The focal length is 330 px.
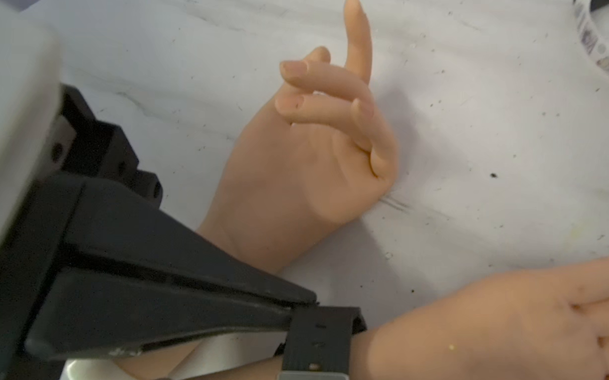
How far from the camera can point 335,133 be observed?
7.36 inches

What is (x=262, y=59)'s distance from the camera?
0.29m

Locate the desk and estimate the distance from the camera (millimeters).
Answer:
(505, 163), 179 millimeters

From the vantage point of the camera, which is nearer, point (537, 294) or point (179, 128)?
point (537, 294)

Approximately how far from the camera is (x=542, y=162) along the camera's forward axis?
0.17 metres

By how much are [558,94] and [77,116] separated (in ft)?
0.78

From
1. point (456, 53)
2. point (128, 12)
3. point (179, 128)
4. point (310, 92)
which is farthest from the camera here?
point (128, 12)

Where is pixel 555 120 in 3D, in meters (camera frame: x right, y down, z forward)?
(0.148, -0.039, 0.181)

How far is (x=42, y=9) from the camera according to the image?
0.45 metres

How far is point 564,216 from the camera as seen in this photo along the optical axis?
0.15 meters

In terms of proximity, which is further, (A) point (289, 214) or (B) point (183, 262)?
(A) point (289, 214)

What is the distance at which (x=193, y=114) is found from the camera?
0.28 metres

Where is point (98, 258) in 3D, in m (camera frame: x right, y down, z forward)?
(-0.058, 0.019, 0.106)

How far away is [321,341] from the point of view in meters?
0.10

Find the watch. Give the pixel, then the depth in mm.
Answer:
(317,344), 103 mm

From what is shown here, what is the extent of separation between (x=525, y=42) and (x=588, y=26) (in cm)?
3.5

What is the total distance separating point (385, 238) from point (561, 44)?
6.57 inches

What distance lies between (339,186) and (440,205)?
5.9cm

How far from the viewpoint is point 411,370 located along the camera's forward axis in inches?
4.17
